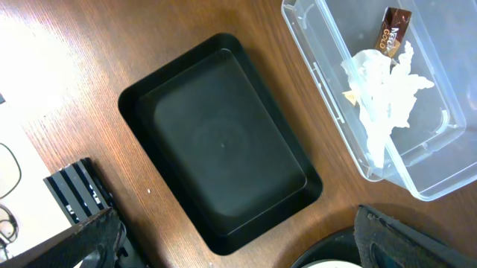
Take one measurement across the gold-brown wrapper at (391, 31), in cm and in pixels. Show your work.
True span ≈ 3.4 cm
Opposite edges: (381, 29), (404, 35)
Apparent span = √((404 − 381)² + (35 − 29)²) = 24 px
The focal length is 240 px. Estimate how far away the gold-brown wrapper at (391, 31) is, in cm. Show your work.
Distance from the camera = focal length × true span / apparent span = 240 × 3.4 / 24 = 34.0 cm
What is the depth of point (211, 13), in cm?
35.6
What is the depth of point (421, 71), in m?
0.383
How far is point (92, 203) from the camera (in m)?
0.343
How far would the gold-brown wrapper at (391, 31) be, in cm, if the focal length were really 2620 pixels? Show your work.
Distance from the camera = focal length × true span / apparent span = 2620 × 3.4 / 24 = 371.2 cm
